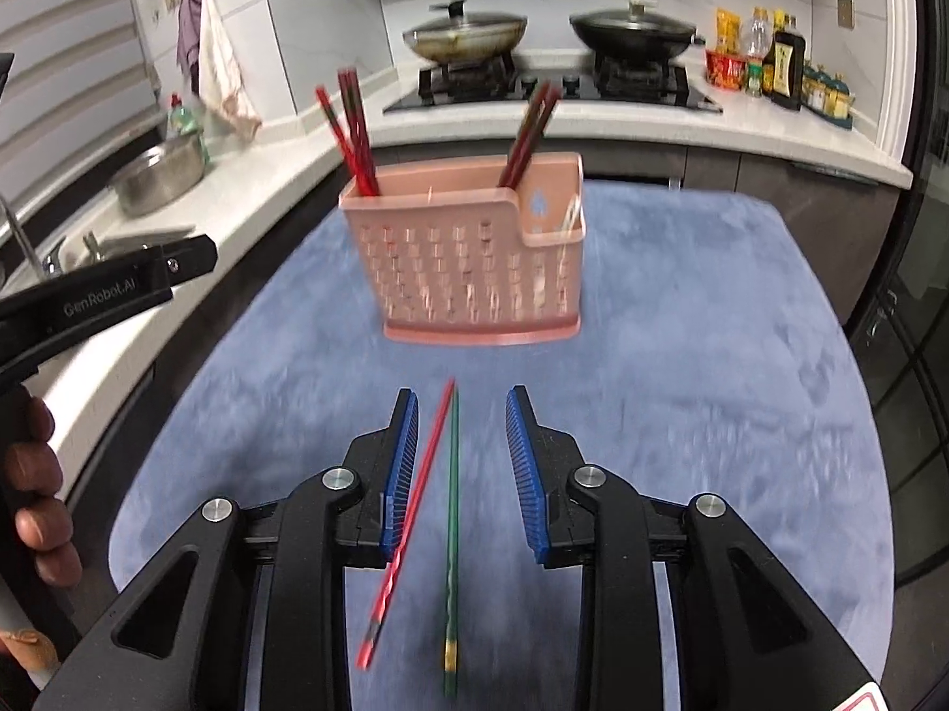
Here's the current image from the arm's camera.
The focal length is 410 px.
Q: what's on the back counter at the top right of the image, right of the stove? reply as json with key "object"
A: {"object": "bottles and condiment containers"}
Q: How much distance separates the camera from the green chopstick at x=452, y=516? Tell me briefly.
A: Estimated at 9.8 inches.
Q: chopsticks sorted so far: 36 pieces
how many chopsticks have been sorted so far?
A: 36 pieces
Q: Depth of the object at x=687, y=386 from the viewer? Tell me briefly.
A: The object at x=687, y=386 sits about 11.6 inches away.
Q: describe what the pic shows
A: A black gripper with blue pads is over a blue-grey table in a kitchen, with two chopsticks lying between its jaws, a pink slotted holder behind them and a counter with a stove in the background.
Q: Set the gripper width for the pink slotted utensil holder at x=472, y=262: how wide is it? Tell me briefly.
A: roughly 7.1 inches
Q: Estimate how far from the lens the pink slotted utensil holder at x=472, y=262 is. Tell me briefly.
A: The depth is 12.3 inches.
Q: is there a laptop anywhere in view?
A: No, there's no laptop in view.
